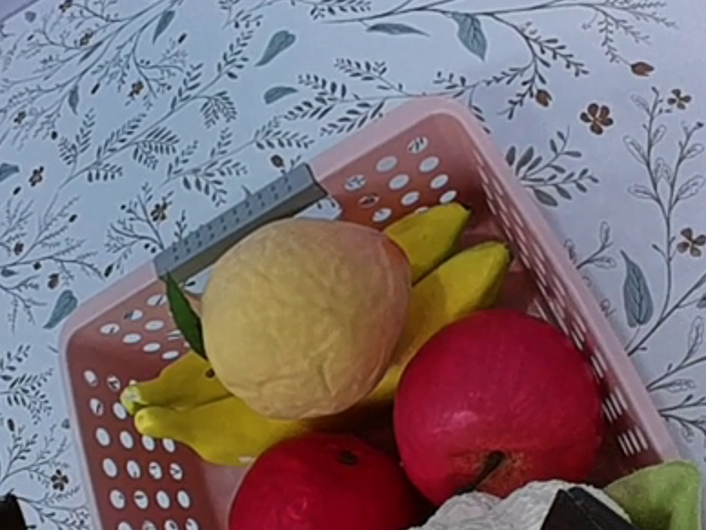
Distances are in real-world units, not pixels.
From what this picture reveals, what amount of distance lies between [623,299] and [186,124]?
0.940 feet

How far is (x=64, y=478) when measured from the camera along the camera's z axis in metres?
0.34

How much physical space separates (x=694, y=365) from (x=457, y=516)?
135 millimetres

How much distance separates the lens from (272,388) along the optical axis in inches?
8.28

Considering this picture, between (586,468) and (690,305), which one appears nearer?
(586,468)

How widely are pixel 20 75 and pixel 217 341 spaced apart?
0.43 meters

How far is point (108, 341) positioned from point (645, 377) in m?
0.25

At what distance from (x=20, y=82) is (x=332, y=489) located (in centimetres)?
47.6

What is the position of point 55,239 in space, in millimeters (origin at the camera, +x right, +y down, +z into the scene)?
(-210, -16, 405)

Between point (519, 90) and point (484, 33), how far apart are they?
0.04 meters

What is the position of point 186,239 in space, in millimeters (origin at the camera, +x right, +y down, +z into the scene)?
(-70, -10, 253)

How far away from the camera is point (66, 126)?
1.452 ft

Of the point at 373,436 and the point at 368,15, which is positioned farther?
the point at 368,15

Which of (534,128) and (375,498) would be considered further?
(534,128)

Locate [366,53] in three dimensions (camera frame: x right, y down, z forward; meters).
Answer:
(0.010, -0.126, 0.358)

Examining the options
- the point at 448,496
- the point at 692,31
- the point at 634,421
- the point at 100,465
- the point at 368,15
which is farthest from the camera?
the point at 368,15

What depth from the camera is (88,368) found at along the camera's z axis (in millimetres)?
268

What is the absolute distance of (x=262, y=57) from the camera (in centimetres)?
38.8

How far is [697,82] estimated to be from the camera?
0.28 m

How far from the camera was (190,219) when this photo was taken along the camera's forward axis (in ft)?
1.20

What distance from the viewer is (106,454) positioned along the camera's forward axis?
251 millimetres

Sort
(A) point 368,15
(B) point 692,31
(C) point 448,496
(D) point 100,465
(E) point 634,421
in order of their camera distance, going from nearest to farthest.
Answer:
1. (E) point 634,421
2. (C) point 448,496
3. (D) point 100,465
4. (B) point 692,31
5. (A) point 368,15

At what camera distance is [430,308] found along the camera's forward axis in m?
0.25
